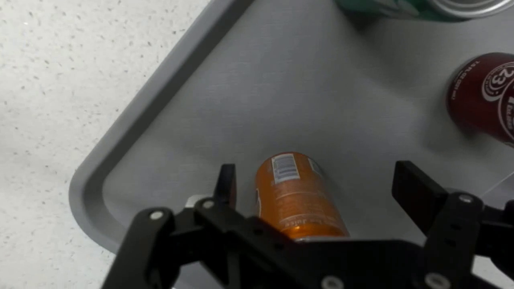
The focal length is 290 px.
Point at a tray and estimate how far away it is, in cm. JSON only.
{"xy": [288, 75], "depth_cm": 22.2}
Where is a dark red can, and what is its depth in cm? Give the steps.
Position in the image: (480, 90)
Endpoints: (480, 55), (480, 131)
Size in the image = 131 − 55 = 76 px
True size ≈ 5.6 cm
Depth = focal length × true size / size in the image = 290 × 5.6 / 76 = 21.4 cm
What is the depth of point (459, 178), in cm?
26.3
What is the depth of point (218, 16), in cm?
19.0
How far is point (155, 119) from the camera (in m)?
0.230
